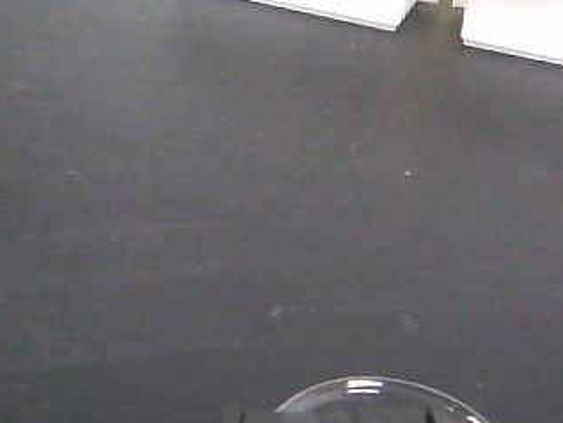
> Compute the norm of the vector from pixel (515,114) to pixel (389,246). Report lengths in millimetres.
125 mm
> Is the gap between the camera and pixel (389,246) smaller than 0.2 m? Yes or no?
No
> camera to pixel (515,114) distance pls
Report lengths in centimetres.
40 cm
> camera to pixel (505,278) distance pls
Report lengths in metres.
0.30 m
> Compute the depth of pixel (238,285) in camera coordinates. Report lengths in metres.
0.29 m
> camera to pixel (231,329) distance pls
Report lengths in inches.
11 in
